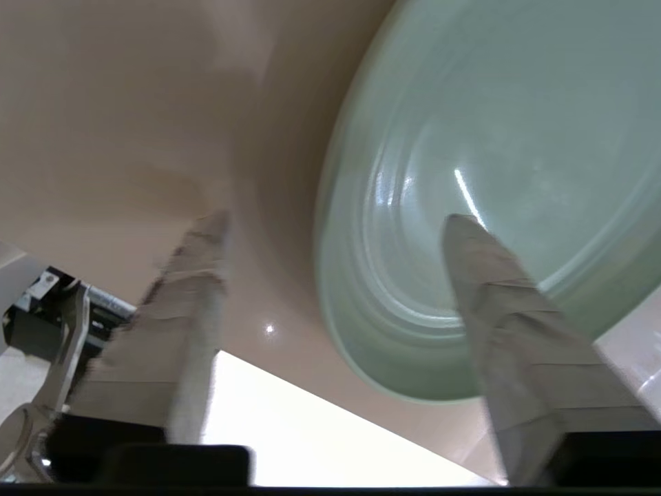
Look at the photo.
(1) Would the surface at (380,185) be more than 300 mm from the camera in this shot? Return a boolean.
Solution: False
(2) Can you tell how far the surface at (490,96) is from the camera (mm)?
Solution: About 148 mm.
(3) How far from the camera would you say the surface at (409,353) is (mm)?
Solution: About 185 mm from the camera.
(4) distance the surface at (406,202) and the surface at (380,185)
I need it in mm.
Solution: That's roughly 16 mm.
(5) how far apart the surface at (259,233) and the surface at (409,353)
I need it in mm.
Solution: About 84 mm.
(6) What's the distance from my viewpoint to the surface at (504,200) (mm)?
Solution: 178 mm, roughly.
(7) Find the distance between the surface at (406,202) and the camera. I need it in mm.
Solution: The surface at (406,202) sits about 154 mm away.
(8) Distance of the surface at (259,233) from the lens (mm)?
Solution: I'd say 142 mm.
